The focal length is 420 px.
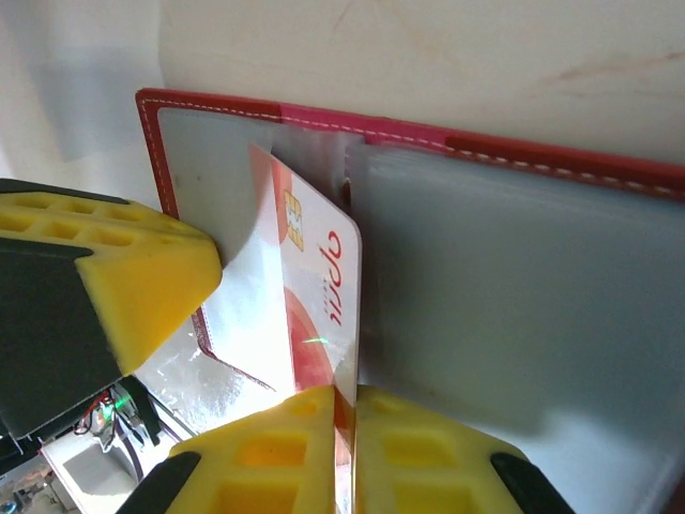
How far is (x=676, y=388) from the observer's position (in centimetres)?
6.1

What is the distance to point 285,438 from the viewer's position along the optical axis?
71 mm

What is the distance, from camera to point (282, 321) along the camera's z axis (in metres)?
0.124

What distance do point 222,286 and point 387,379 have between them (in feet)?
0.222

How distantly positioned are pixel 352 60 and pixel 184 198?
0.076 metres

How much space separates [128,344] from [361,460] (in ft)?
0.251

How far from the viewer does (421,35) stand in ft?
0.222

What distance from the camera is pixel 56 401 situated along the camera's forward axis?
110mm

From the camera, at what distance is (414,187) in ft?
0.250

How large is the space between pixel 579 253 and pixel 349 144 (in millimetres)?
45

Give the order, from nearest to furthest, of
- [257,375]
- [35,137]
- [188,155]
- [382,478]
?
[382,478]
[188,155]
[257,375]
[35,137]

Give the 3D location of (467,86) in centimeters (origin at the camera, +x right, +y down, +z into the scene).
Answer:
(2.0, -2.7, 6.6)

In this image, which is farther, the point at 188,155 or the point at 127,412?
the point at 127,412

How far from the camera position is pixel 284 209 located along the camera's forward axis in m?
0.095

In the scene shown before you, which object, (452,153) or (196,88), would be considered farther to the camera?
(196,88)

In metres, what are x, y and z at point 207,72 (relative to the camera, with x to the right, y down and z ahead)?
(-0.034, -0.047, 0.107)

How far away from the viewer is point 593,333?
6.6 cm
